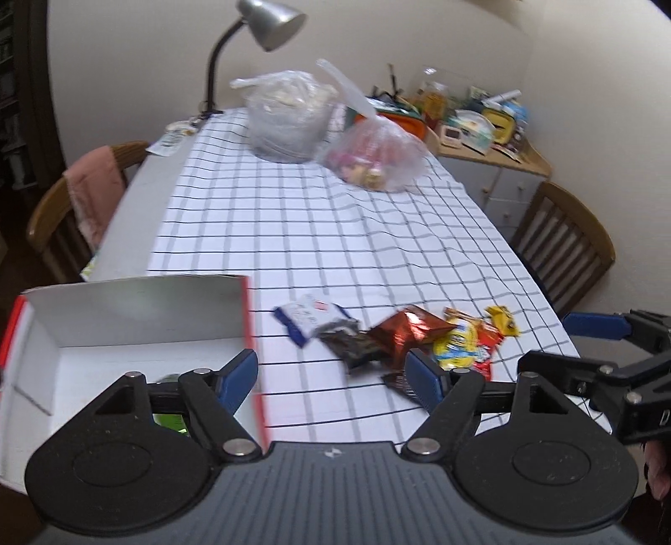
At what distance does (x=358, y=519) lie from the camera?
4.1 centimetres

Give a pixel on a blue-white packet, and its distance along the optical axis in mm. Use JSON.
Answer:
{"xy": [308, 319], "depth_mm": 378}

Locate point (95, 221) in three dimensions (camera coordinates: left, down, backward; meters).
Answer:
(0.604, -0.147, -0.625)

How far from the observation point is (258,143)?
668 mm

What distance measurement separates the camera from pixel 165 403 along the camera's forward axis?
3.26 inches

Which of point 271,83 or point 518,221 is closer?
point 271,83

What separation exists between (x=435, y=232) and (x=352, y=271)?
211mm

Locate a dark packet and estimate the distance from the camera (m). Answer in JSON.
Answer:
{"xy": [356, 346], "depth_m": 0.343}

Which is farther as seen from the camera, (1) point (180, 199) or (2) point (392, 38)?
(2) point (392, 38)

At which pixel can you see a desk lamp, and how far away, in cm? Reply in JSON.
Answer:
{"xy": [269, 25], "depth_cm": 52.3}

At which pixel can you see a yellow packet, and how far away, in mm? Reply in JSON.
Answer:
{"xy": [458, 346], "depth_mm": 355}

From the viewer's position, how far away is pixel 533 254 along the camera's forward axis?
1091 millimetres

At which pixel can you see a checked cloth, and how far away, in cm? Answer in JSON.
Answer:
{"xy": [314, 218], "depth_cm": 54.7}

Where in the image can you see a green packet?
(168, 420)

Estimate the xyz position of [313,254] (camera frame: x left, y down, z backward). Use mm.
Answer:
(29, -39, -484)

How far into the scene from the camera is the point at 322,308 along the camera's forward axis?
0.39 metres

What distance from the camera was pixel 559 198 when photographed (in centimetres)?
92.3

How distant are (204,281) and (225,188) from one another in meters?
0.36

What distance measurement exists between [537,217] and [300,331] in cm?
114.9

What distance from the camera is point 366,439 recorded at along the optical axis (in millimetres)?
302

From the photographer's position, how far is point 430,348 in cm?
35.4

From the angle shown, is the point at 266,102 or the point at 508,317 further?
the point at 266,102

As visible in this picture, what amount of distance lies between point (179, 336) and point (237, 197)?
12.48 inches
